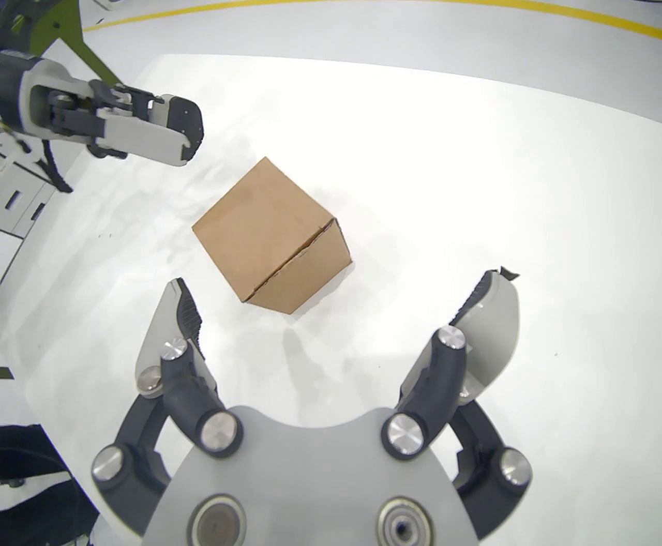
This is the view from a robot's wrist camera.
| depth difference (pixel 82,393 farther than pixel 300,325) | 44 mm |
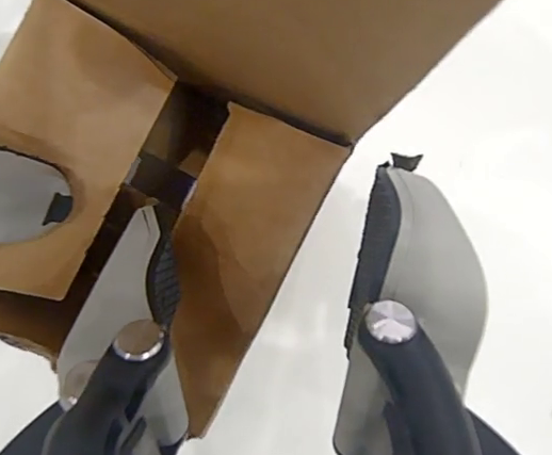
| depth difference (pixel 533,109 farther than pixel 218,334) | 66 mm |
